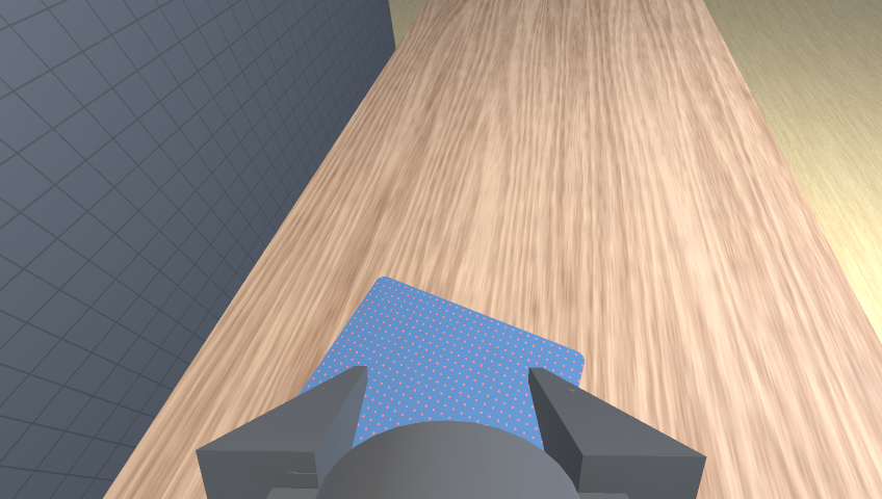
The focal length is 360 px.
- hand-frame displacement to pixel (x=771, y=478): right by 30.2cm / down by 20.4cm / forward by 13.3cm
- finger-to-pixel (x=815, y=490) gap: 41.4cm
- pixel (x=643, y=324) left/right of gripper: right
